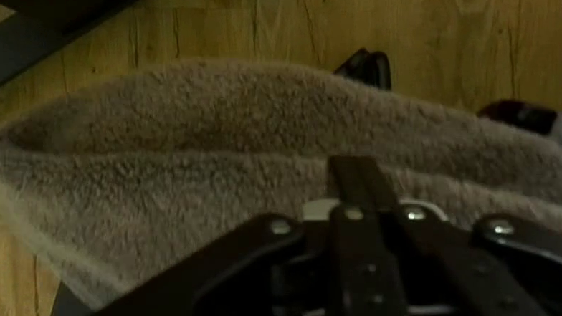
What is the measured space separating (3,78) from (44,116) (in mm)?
484

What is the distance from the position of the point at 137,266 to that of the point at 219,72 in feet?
0.323

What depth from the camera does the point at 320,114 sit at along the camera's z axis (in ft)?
0.759

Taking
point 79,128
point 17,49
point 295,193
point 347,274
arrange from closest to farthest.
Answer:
point 347,274
point 295,193
point 79,128
point 17,49

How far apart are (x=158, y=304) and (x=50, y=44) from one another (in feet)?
2.184

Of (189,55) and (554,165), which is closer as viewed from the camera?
(554,165)

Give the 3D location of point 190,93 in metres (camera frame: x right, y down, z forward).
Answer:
(-0.044, -0.031, 0.249)

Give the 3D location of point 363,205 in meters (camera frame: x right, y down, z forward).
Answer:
(0.021, 0.012, 0.135)

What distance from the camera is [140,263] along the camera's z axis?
240mm

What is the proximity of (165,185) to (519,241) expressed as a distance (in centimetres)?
14.5

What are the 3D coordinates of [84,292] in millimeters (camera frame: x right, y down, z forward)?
(-107, 73, 287)

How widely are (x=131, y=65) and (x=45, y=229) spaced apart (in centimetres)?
53.2

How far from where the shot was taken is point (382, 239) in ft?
0.378

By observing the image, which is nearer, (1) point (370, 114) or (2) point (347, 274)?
(2) point (347, 274)

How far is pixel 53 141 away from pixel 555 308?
0.224 meters

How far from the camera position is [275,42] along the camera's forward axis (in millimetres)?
745

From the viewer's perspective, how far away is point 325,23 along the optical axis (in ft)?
2.443

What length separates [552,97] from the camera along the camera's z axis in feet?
2.497

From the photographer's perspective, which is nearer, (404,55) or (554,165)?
(554,165)

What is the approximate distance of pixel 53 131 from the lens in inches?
10.20

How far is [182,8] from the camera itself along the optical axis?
0.740 meters

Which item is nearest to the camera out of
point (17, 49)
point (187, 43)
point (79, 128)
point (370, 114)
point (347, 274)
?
point (347, 274)

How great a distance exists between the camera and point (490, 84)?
29.81 inches
